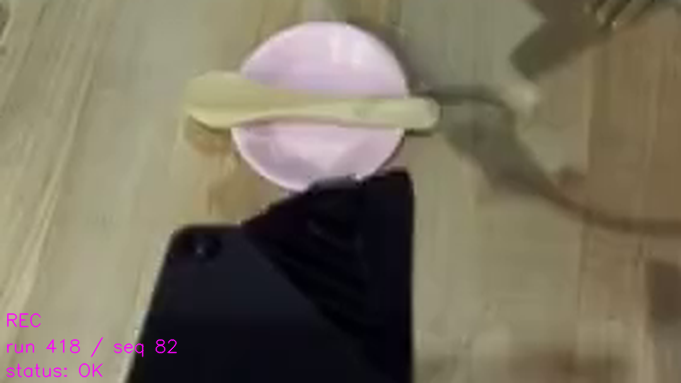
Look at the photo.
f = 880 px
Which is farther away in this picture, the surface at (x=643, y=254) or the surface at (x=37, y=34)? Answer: surface at (x=37, y=34)
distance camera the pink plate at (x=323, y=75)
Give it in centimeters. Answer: 39.2
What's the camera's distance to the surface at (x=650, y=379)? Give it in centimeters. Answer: 34.3
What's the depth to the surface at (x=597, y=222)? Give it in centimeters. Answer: 36.4
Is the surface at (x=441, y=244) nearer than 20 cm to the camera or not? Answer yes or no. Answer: No.
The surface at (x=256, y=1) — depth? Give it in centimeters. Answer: 41.5
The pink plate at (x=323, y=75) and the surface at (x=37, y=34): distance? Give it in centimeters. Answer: 14.1
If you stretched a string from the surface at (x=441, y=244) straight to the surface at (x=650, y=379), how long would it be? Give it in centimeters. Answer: 9.9
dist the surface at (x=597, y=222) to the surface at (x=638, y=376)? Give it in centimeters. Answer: 6.4
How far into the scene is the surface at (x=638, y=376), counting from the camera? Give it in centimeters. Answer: 34.4
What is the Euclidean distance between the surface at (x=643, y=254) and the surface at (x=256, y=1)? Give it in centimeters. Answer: 21.1
